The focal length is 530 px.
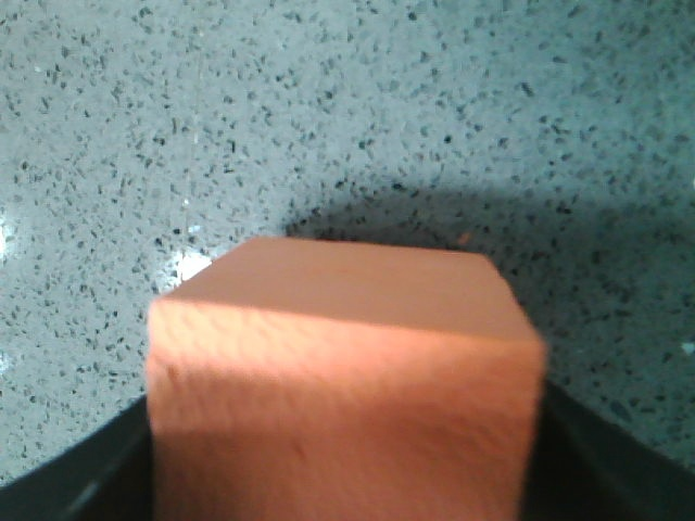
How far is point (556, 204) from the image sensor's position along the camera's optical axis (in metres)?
0.13

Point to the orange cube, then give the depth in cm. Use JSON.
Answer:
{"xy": [342, 369], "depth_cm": 8.3}

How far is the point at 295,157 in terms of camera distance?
147mm

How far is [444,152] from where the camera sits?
138mm

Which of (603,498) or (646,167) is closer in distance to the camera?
(603,498)

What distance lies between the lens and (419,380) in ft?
0.27

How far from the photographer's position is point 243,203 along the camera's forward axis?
15.2 centimetres

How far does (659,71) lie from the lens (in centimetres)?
12.5

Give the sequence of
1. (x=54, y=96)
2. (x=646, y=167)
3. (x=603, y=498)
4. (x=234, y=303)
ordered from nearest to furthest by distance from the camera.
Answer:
(x=603, y=498) → (x=234, y=303) → (x=646, y=167) → (x=54, y=96)

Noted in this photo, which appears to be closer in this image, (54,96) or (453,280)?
(453,280)

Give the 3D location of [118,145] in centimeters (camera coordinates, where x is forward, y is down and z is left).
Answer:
(15.9, -3.0, 6.6)

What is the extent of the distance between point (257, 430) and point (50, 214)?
0.387 feet

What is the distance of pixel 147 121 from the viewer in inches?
6.14

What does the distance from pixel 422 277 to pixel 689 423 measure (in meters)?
0.08

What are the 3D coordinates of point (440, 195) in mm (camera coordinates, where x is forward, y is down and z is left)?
(139, -14, -25)

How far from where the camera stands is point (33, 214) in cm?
16.9

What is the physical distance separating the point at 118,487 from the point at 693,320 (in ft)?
0.42
